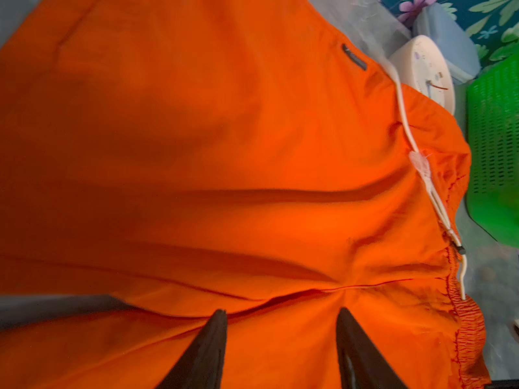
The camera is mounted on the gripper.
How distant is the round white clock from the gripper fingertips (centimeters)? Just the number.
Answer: 37.7
